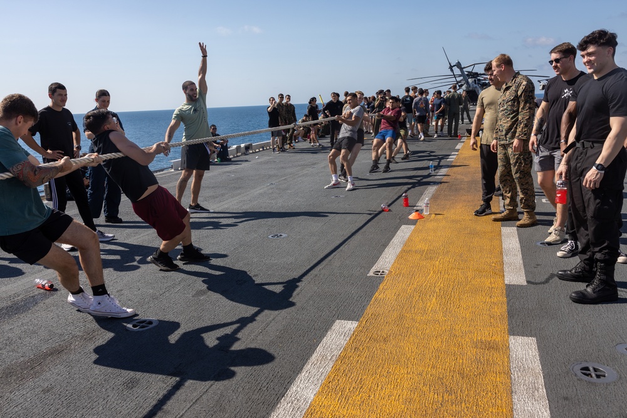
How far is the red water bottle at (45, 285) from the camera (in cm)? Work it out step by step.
Edge pixels: (35, 283), (54, 286)
Real size ≈ 20.0 cm
Apparent size = √((54 − 35)² + (286 − 283)²) = 19 px
Focal length ≈ 490 px
Distance from the camera = focal length × real size ÷ apparent size = 490 × 20.0 ÷ 19 = 515.8 cm
